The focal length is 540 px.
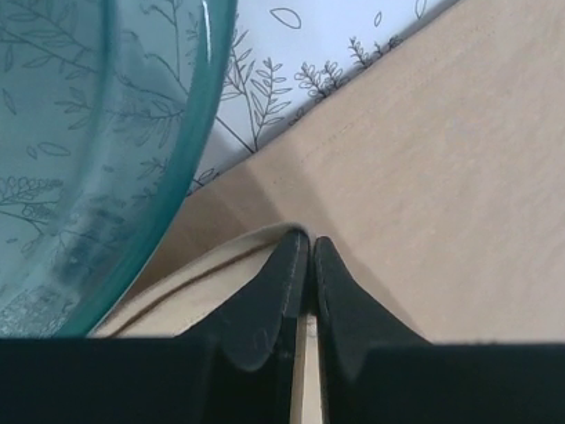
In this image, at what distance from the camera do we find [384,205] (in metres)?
0.229

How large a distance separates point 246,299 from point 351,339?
0.025 m

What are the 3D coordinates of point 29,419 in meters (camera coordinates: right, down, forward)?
(-0.014, 0.012, 0.032)

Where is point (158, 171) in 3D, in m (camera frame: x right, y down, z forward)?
(-0.039, -0.013, 0.171)

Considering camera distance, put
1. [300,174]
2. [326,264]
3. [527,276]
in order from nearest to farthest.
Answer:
[326,264] < [300,174] < [527,276]

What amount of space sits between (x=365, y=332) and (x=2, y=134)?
11.3 centimetres

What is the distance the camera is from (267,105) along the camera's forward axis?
0.175 meters

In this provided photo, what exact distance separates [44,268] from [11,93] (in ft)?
0.195

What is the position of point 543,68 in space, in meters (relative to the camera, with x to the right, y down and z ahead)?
(0.113, -0.062, 0.225)

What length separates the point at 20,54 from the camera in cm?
13.5

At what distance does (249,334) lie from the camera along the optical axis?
3.17 inches

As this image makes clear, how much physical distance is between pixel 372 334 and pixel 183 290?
12.0 centimetres

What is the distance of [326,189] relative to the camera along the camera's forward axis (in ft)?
0.681

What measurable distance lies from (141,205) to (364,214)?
0.094 metres

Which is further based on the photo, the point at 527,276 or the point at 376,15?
the point at 527,276

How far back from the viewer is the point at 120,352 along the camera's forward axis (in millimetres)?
34

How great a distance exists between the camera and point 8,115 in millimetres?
142

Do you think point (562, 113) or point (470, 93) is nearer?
point (470, 93)

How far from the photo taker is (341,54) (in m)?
0.177

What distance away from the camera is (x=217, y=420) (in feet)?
0.120

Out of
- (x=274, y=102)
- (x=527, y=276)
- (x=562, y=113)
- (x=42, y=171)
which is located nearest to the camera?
(x=42, y=171)

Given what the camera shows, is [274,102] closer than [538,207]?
Yes

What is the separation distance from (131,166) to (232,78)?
0.041m
